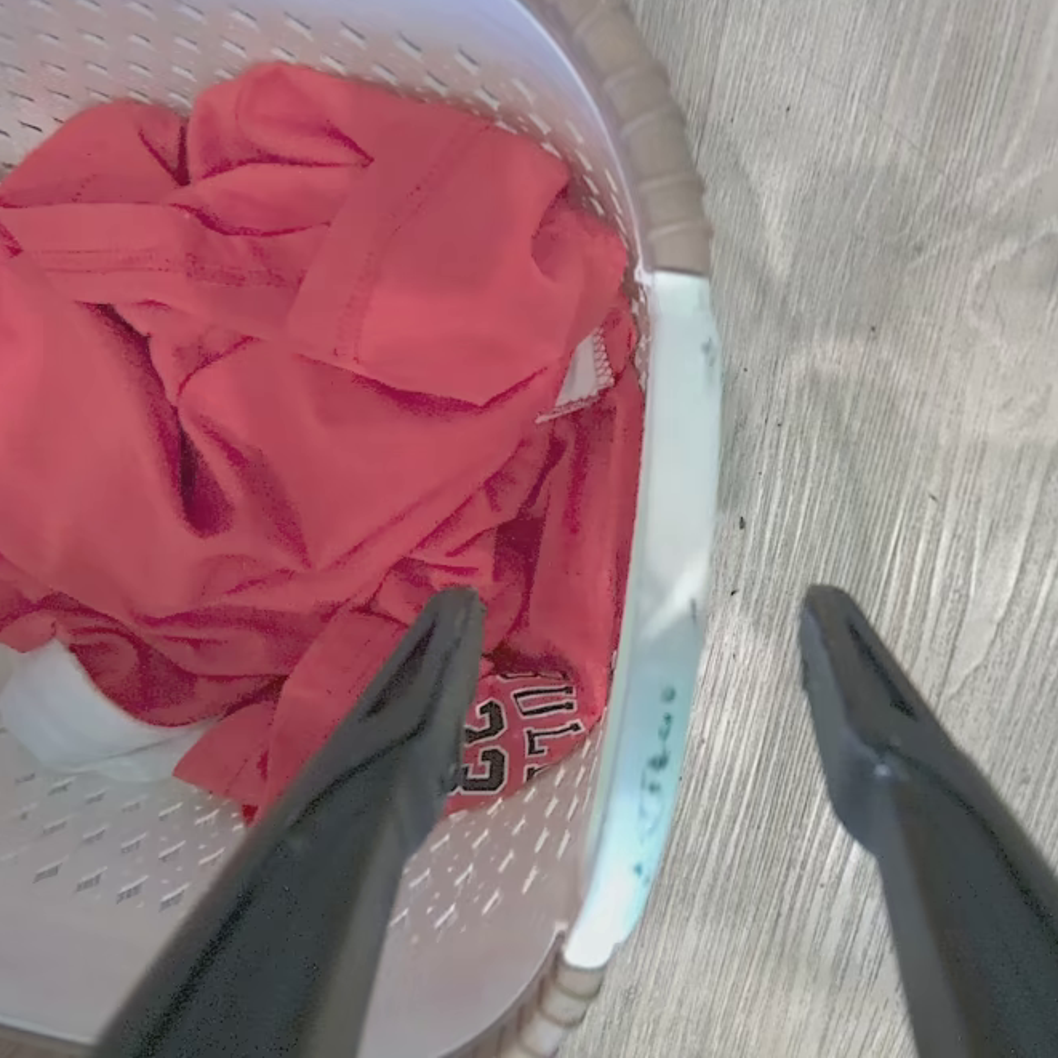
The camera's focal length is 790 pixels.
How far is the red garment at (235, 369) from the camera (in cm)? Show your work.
Actual size ≈ 21.3 cm
Endpoints: (188, 780), (271, 67)
Size in the image = √((271 − 188)² + (780 − 67)²) = 718 px
Distance = focal length × actual size ÷ size in the image = 790 × 21.3 ÷ 718 = 23.4 cm
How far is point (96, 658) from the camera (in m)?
0.250
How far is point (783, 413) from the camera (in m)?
0.287
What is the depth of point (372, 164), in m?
0.205
